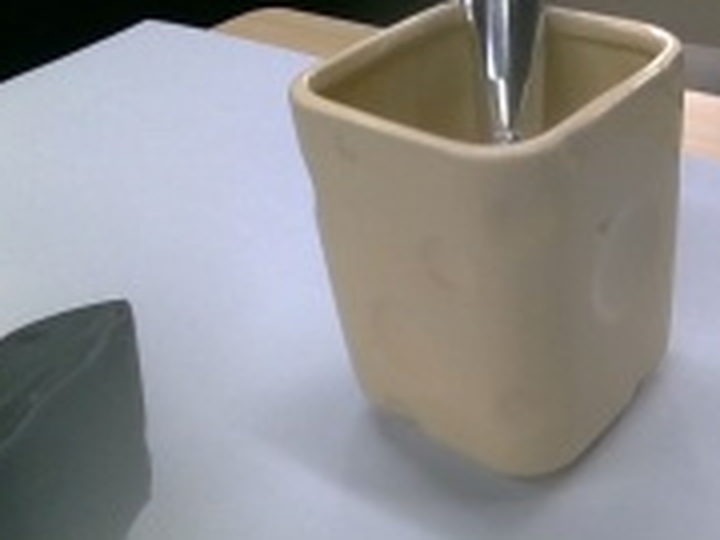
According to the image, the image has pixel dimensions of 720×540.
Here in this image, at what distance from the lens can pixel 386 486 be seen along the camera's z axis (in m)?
0.254

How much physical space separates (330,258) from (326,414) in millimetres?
63

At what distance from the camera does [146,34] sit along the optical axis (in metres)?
0.621

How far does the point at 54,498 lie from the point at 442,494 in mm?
182

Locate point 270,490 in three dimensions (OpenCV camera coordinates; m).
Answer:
(-0.025, 0.065, 0.261)

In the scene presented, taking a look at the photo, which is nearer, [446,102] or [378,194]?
[378,194]

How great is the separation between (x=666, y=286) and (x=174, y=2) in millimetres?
912

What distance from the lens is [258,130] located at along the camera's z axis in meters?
0.464

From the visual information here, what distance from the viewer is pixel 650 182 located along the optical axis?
0.693 feet

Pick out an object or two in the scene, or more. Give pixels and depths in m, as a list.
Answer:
- cup [498,278]: 0.197 m

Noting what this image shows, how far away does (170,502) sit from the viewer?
0.264 meters

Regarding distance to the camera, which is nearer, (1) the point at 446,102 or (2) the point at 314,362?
(1) the point at 446,102

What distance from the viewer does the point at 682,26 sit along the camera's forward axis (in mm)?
1466

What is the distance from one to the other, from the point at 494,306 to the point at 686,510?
8.4 centimetres

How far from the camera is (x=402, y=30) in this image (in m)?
0.247

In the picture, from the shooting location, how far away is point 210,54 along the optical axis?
1.860ft

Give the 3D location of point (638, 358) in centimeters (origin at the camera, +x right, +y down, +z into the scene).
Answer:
(8.0, 2.5, 24.3)

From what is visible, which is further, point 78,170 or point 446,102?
point 78,170
